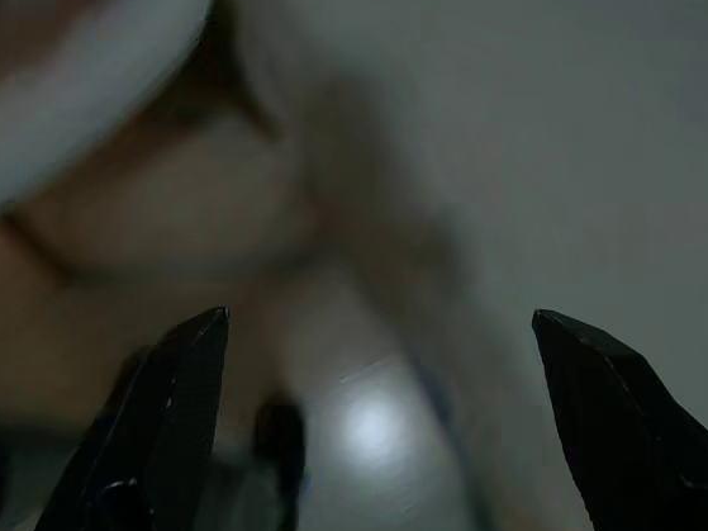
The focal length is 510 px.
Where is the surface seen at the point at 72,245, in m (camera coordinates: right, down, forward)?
(-0.479, -0.035, 0.857)

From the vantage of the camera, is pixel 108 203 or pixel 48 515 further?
pixel 108 203

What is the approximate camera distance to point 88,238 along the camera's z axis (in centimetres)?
85.5

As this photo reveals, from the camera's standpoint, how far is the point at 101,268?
859mm

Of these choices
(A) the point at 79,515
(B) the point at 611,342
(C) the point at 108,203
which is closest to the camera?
(A) the point at 79,515

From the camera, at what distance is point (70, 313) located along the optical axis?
854 millimetres

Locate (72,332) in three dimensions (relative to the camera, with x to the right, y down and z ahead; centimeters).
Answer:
(-47.6, 11.3, 85.4)

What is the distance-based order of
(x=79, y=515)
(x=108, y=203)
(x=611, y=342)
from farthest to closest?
(x=108, y=203) > (x=611, y=342) > (x=79, y=515)

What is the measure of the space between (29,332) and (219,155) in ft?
1.412

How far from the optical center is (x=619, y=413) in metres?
0.082

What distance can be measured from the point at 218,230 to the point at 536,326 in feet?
2.580

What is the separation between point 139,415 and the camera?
0.245 feet

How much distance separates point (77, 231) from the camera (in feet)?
2.807

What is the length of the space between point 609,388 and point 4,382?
0.966 metres

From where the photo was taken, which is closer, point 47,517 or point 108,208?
point 47,517

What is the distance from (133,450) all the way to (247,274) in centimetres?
80.2

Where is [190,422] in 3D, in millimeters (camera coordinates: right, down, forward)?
(-27, 26, 85)

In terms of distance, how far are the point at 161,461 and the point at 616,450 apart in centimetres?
7.0

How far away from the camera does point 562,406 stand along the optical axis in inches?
3.98

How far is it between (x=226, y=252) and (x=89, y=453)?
0.805 meters

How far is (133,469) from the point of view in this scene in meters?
0.067

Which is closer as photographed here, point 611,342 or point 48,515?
point 48,515

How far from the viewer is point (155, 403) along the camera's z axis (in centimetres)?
7.6
